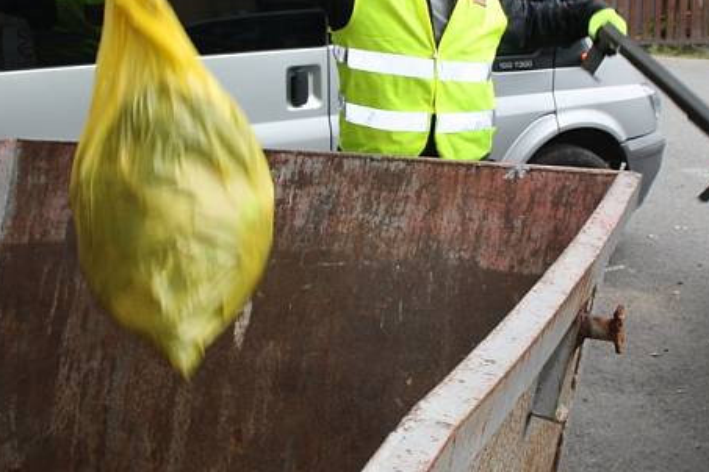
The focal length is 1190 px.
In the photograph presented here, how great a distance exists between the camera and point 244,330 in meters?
3.24

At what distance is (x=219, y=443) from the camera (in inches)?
127

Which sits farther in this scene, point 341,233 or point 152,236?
point 341,233

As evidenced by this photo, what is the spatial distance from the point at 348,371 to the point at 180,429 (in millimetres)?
506

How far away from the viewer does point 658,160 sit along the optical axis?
608cm

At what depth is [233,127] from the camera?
249 cm

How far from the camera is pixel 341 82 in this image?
355 cm

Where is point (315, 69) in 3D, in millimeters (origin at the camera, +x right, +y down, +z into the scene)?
(-154, -655, 4666)

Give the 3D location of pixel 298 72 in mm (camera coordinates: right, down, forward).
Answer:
(-220, -638, 4627)

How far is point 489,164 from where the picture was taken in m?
3.04

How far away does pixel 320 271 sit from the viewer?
321cm

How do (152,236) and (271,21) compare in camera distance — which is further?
(271,21)

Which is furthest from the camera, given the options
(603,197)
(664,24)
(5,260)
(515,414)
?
(664,24)

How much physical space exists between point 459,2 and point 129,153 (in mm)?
1350

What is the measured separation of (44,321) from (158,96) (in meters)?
1.18

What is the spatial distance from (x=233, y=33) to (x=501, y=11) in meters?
1.22

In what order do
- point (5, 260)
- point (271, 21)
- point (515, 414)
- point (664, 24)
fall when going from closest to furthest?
1. point (515, 414)
2. point (5, 260)
3. point (271, 21)
4. point (664, 24)

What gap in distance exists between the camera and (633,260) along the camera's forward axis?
6598 mm

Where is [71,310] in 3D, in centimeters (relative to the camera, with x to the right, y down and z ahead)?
(-80, 21, 338)

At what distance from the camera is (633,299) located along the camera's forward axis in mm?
5931

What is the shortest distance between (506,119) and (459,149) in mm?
1795

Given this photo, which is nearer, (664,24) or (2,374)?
(2,374)

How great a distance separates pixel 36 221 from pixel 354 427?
1095mm
